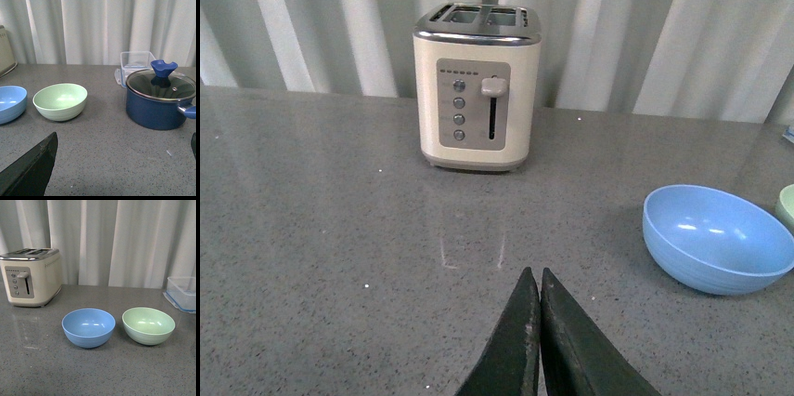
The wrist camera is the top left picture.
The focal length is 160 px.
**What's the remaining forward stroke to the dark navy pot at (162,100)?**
20.8 cm from the fingertips.

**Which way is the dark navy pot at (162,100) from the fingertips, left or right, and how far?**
10.1 cm right, more or less.

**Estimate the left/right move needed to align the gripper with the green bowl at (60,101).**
About 14.4 cm left, I think.

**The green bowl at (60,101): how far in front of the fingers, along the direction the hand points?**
That'd be 32.5 cm.

